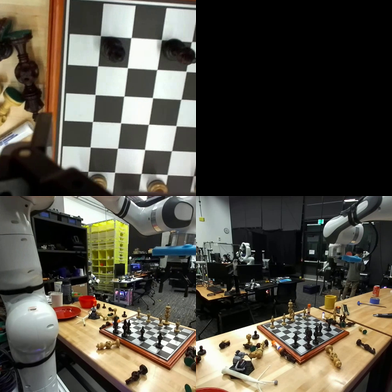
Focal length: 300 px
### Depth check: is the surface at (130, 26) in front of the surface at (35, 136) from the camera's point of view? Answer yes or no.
No.

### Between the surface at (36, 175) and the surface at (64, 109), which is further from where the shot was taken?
surface at (64, 109)

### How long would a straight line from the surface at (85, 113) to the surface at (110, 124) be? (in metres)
0.04

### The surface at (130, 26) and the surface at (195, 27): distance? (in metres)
0.08

